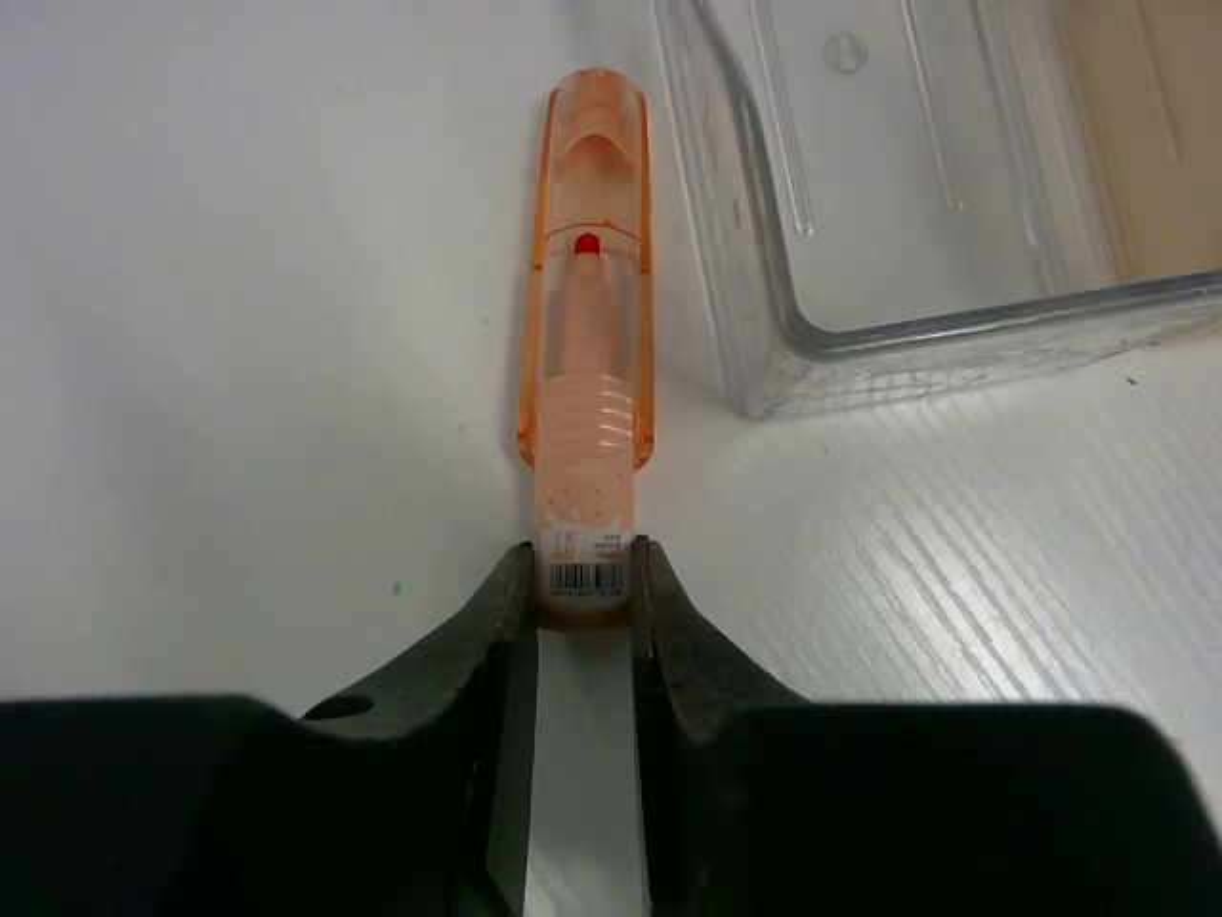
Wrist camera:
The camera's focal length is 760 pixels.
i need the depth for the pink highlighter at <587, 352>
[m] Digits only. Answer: 0.137
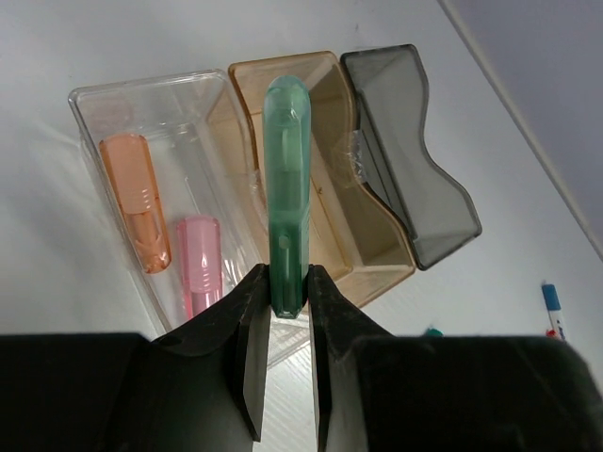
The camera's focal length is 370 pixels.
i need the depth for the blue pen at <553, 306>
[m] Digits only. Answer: 0.431
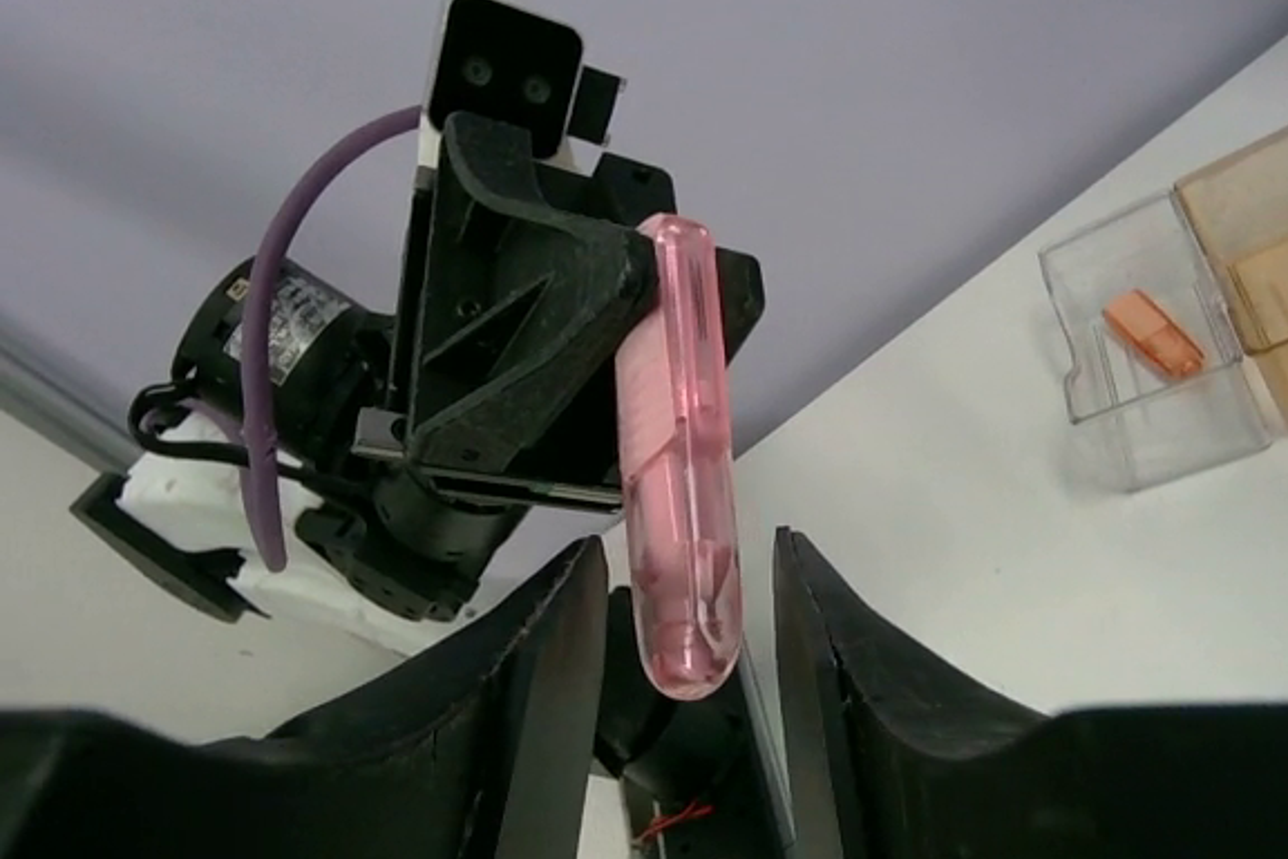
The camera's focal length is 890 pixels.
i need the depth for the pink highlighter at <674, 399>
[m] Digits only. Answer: 0.147
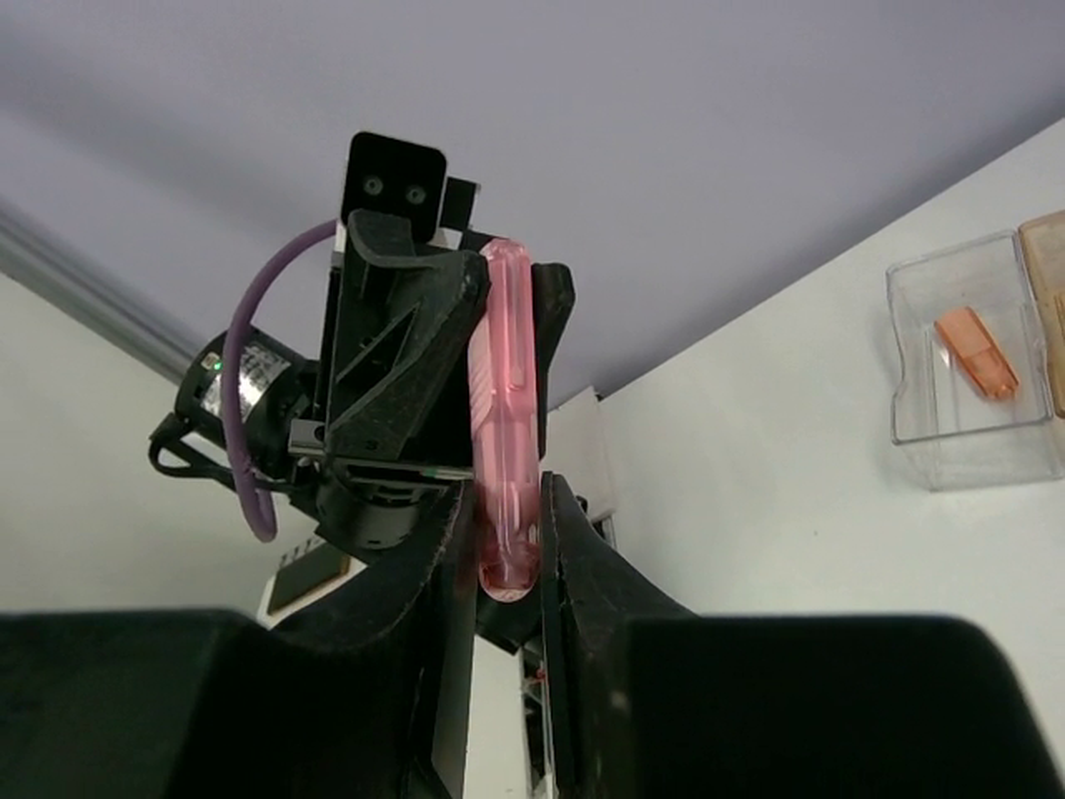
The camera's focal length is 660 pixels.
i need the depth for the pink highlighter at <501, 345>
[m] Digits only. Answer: 0.154
